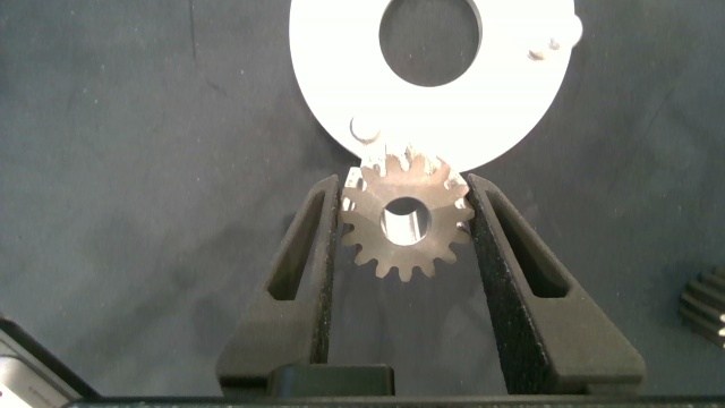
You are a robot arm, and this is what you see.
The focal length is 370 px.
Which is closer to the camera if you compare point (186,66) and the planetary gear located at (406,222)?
The planetary gear located at (406,222) is nearer.
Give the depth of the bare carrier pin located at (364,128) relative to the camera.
It's about 18.2 cm away.
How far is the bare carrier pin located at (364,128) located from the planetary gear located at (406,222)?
Around 7.5 cm.
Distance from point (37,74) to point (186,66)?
~8.0 cm
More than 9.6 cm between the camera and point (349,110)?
Yes
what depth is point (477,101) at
That's 18.1 cm.
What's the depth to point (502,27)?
Looks like 17.4 cm.
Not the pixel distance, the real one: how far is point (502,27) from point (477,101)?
It's about 3.5 cm.
